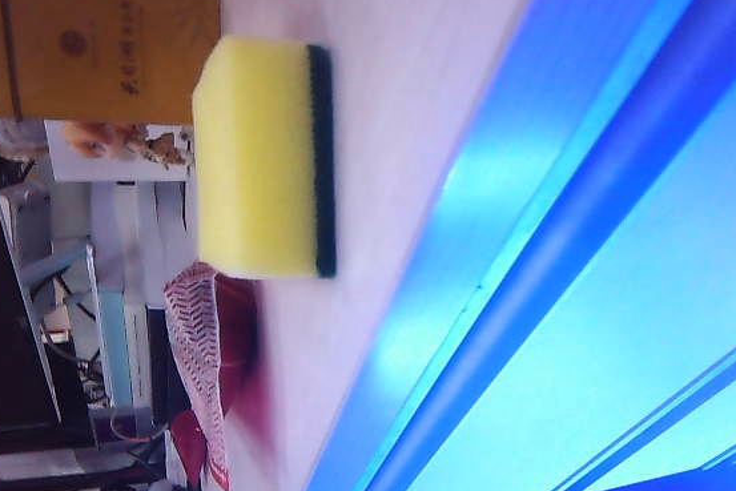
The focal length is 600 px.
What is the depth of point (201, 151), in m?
0.22
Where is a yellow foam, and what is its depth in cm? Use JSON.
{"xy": [253, 92], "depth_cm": 17.3}
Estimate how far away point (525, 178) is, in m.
0.13
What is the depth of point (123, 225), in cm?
70.3
